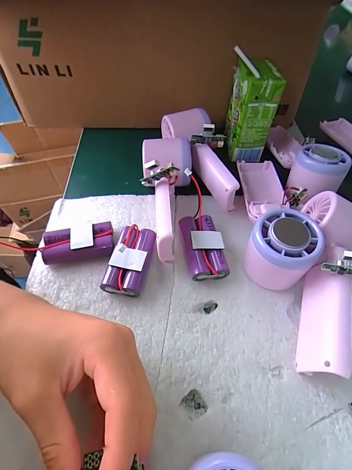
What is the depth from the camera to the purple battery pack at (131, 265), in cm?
25.4
